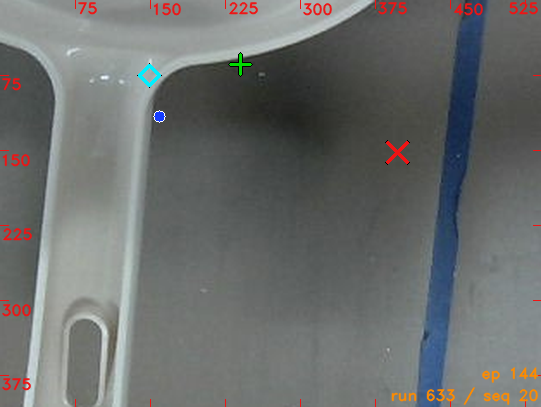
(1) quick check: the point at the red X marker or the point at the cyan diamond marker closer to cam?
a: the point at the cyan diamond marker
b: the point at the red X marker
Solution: a: the point at the cyan diamond marker
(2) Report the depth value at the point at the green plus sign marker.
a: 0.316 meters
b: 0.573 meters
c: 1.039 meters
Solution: a: 0.316 meters
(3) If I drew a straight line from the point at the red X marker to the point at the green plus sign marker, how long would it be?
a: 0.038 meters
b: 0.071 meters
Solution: b: 0.071 meters
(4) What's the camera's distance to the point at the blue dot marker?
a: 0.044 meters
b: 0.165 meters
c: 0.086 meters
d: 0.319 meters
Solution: d: 0.319 meters
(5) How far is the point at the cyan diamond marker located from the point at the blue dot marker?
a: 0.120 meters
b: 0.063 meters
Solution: b: 0.063 meters
